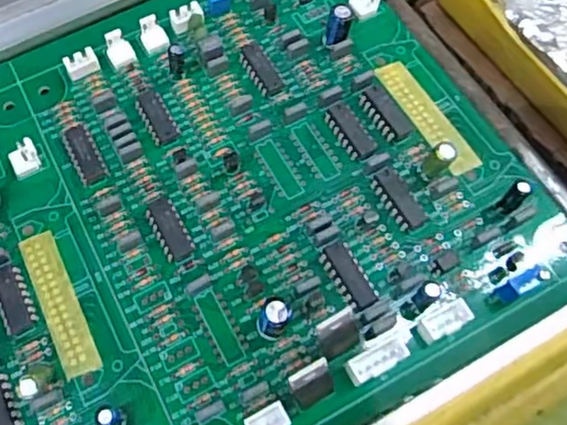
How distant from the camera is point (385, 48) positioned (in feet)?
0.68

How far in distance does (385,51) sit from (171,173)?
82 millimetres

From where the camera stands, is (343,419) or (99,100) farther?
(99,100)

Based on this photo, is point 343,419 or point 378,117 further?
point 378,117

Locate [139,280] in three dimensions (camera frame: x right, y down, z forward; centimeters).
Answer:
(-4.1, 1.9, 17.3)

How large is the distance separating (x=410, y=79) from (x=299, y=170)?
1.93 inches

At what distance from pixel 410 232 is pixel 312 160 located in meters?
0.04

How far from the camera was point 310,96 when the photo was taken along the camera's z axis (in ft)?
0.64

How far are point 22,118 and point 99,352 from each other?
3.15 inches

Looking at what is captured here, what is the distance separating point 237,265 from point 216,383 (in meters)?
0.03

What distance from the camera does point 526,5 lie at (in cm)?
32.0

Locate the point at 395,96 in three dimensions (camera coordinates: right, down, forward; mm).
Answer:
(35, -38, 201)

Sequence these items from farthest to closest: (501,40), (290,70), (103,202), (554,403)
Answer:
1. (501,40)
2. (290,70)
3. (103,202)
4. (554,403)

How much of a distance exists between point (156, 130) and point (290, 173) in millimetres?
43

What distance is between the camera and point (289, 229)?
0.594ft

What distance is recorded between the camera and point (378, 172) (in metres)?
0.19

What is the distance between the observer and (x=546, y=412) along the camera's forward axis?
153mm

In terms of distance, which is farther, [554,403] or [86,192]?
[86,192]

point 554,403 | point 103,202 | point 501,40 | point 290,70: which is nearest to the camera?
point 554,403

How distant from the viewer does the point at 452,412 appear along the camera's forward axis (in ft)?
0.52

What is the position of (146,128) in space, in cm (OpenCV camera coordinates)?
(-4.4, -2.7, 18.9)

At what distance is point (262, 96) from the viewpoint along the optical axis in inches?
7.73

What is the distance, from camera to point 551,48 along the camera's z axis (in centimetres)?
31.1
